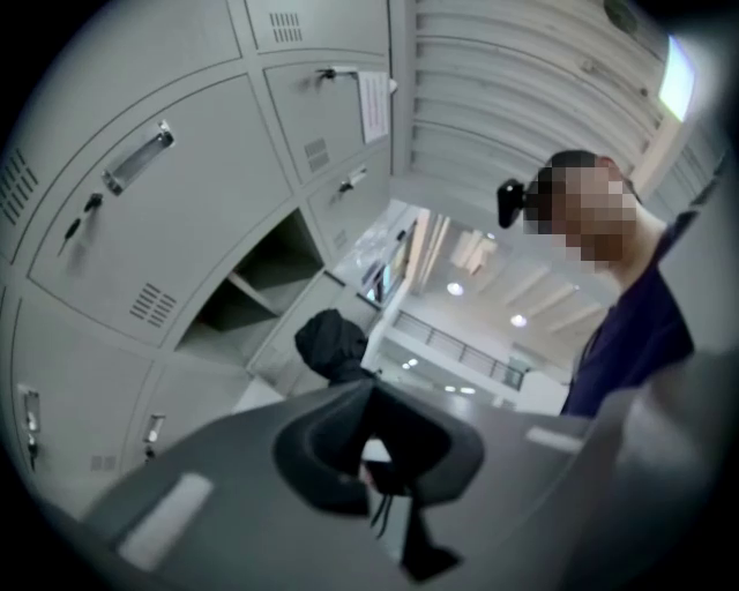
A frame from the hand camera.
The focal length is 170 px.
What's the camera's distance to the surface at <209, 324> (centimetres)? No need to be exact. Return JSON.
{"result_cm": 56}
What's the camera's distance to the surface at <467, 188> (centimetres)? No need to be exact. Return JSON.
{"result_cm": 135}
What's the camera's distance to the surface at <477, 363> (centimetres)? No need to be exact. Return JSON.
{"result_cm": 522}
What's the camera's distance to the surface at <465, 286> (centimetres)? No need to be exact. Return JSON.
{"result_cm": 528}
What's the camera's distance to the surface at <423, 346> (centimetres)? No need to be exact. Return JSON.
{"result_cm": 563}
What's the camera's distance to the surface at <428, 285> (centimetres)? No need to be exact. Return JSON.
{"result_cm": 588}
